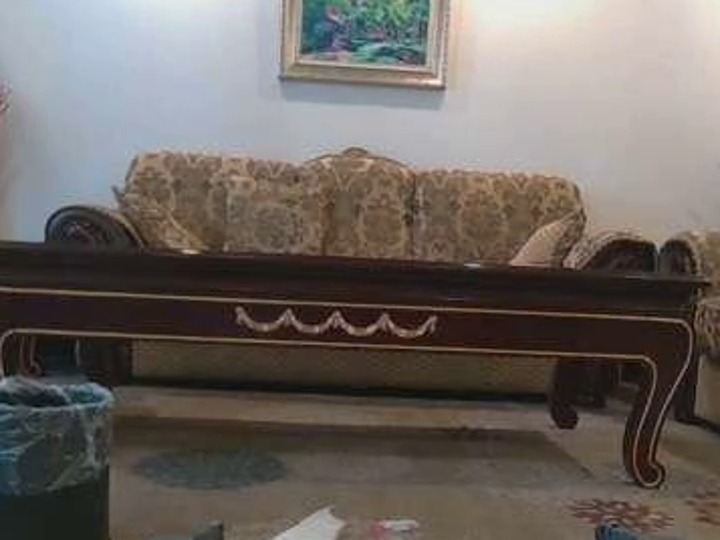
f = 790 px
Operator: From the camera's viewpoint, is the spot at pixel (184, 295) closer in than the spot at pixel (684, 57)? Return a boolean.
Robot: true
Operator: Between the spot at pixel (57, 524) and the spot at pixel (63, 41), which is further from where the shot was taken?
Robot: the spot at pixel (63, 41)
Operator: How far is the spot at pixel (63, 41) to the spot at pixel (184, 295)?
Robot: 2.55 m
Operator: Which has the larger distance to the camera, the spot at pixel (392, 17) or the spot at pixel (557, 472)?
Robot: the spot at pixel (392, 17)
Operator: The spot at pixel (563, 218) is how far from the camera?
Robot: 3.61 m
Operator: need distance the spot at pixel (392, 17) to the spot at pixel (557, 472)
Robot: 2.62 m
